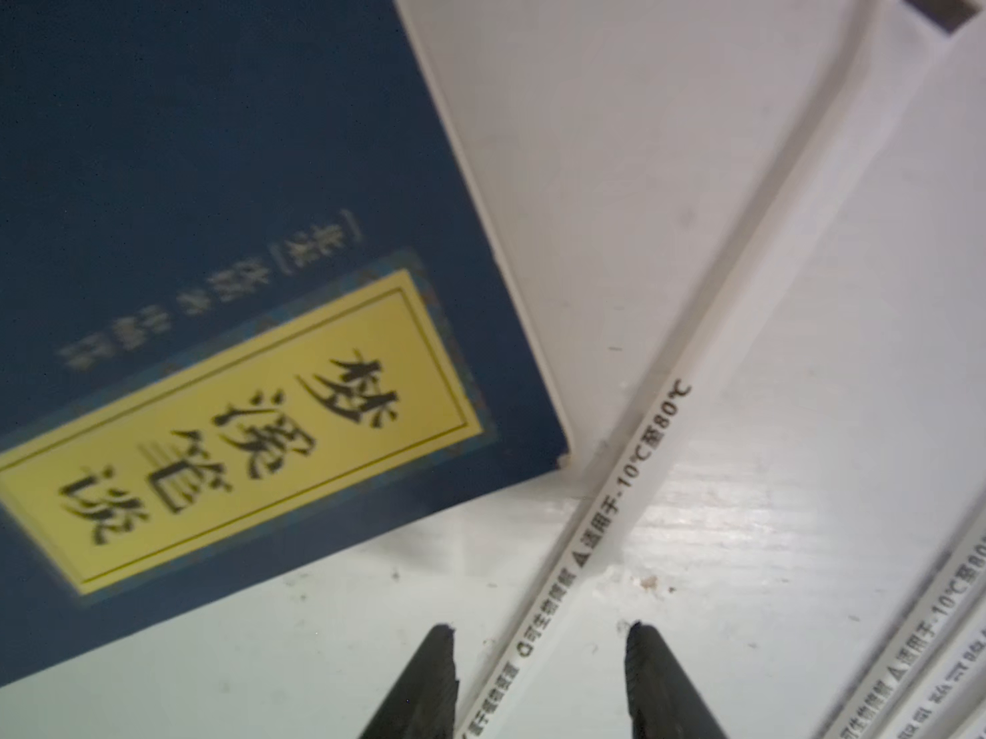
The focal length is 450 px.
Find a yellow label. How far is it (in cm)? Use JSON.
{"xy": [331, 398], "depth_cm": 8.1}
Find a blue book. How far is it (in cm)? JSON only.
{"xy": [229, 362], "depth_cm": 7.8}
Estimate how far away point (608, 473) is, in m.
0.099
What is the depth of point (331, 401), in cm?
8.1
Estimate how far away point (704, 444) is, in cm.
9.7
